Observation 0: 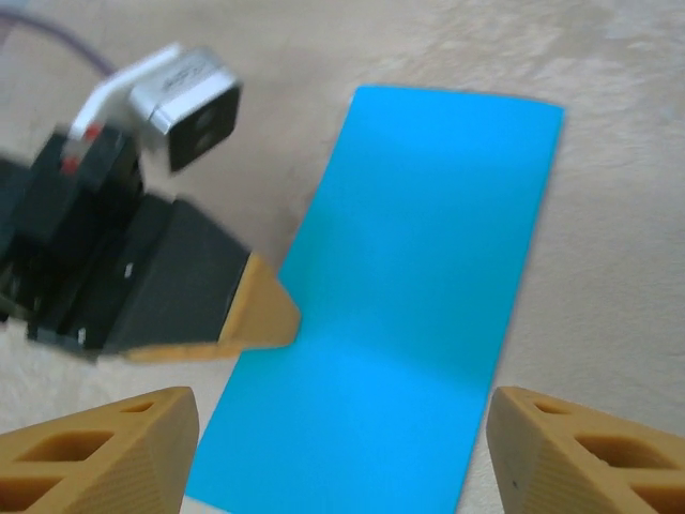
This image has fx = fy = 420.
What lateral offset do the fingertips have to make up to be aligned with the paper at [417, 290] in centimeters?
Looks like 3.3 cm right.
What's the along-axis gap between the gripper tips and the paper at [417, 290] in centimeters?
9.2 cm ahead.
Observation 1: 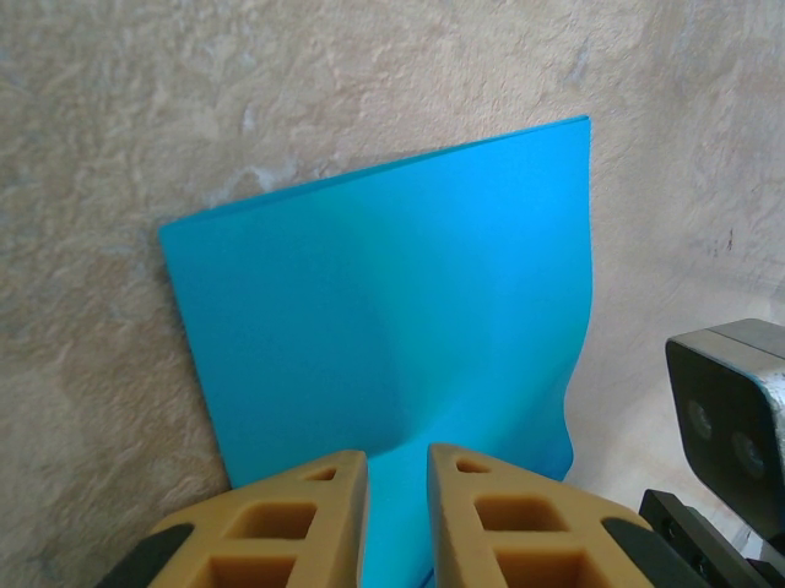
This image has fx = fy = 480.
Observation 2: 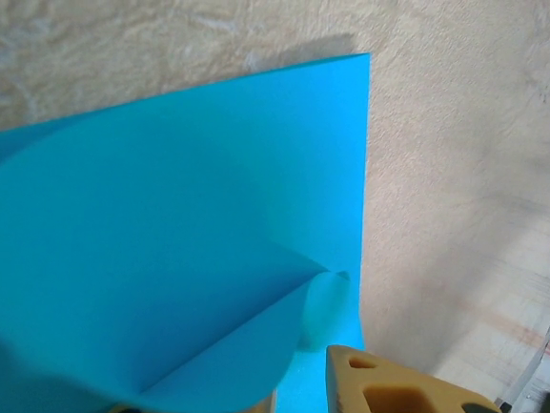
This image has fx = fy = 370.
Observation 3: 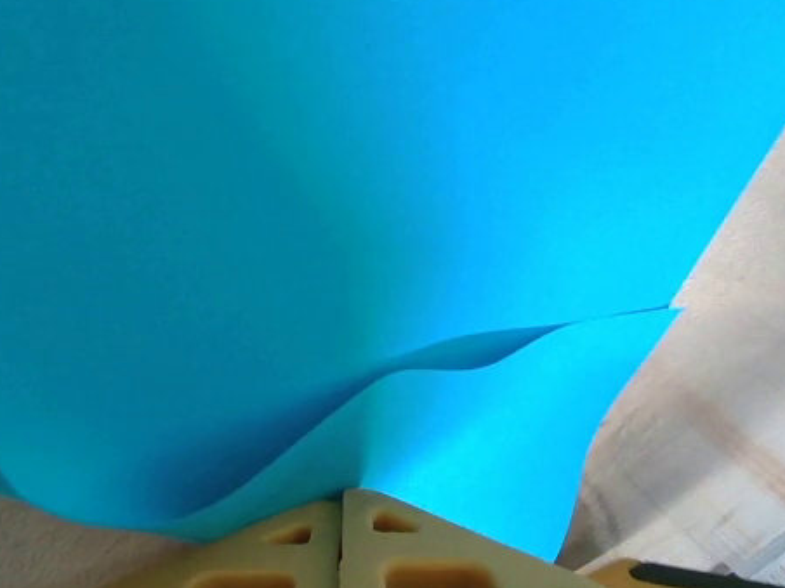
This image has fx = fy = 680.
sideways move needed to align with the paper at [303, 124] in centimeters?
My estimate is 0.3 cm left.
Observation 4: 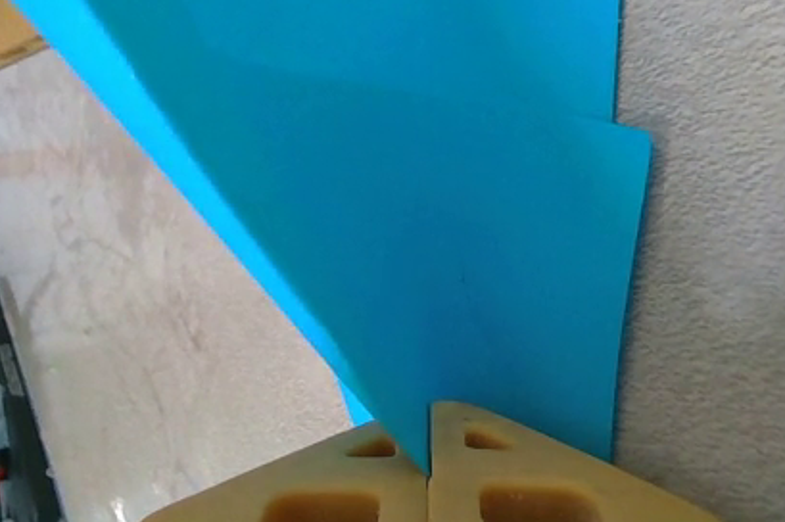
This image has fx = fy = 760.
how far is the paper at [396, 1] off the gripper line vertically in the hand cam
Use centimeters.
A correction of 5.3 cm up.
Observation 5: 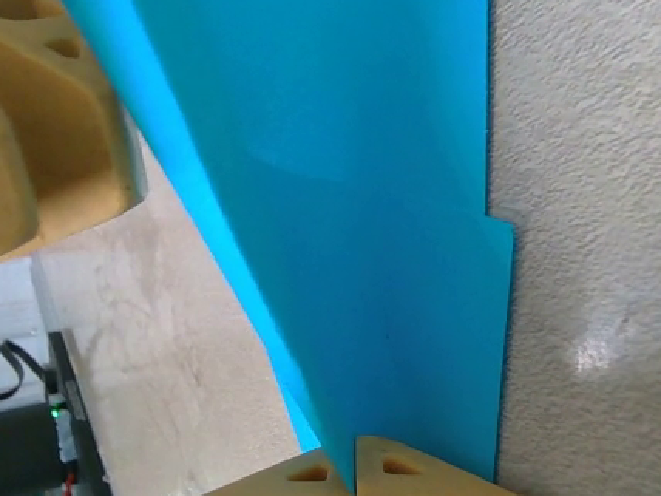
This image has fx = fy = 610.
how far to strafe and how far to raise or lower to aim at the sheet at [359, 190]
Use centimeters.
It needs 0.0 cm left and 4.4 cm up.
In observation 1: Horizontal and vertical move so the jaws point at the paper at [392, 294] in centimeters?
0.0 cm right and 3.4 cm up should do it.
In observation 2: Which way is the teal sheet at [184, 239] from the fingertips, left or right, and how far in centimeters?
It comes to 1.9 cm left.
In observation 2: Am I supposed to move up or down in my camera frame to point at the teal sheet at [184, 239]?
Move up in the image.
